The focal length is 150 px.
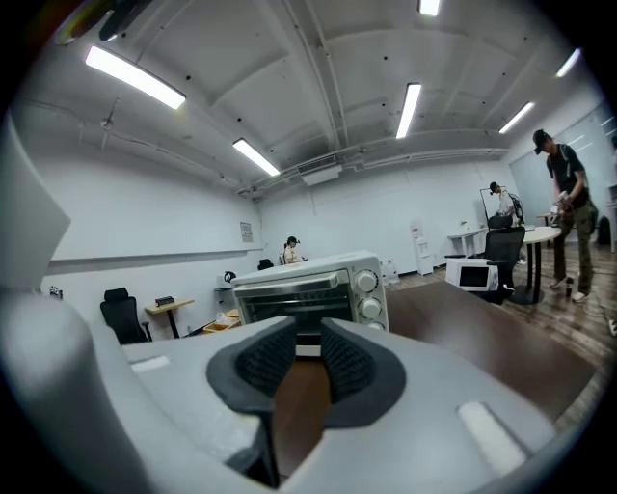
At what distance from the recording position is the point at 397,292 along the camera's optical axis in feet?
2.262

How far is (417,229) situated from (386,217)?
84.3 centimetres

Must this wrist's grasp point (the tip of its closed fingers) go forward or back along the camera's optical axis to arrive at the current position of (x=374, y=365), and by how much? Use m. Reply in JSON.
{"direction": "back", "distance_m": 0.060}

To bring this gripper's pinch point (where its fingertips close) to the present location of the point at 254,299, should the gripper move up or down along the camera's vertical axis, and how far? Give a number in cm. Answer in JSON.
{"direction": "down", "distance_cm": 10.4}

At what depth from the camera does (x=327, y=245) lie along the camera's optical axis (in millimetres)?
3748

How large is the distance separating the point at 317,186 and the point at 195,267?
3.465m

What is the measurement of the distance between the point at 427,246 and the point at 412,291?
10.589 feet

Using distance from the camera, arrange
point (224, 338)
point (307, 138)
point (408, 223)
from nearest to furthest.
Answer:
1. point (224, 338)
2. point (307, 138)
3. point (408, 223)

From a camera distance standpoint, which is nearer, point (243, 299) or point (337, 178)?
point (243, 299)

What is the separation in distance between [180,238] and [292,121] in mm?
2907

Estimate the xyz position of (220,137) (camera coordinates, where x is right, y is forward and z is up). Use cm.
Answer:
(-159.2, 198.7, 195.3)

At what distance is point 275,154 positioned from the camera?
9.779 ft

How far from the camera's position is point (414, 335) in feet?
1.105

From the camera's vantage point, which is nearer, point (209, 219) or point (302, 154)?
point (209, 219)

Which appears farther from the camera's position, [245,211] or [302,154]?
[245,211]

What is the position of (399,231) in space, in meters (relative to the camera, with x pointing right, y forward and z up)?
(2.171, 3.190, 0.389)

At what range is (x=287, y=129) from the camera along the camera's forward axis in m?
2.350

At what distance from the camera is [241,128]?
6.604 feet

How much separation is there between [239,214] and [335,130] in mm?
2994

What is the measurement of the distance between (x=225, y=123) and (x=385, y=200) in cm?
369.7

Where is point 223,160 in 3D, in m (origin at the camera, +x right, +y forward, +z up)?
(-1.850, 2.578, 1.850)

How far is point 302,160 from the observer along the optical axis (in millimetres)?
3418

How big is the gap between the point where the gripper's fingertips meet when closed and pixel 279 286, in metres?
0.234

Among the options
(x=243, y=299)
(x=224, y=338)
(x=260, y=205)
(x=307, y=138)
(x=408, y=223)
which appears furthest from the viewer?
(x=260, y=205)

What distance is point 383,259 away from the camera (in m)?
3.316

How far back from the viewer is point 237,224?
3456 mm

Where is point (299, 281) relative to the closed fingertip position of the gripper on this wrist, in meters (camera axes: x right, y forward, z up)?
(-0.018, 0.235, -0.028)
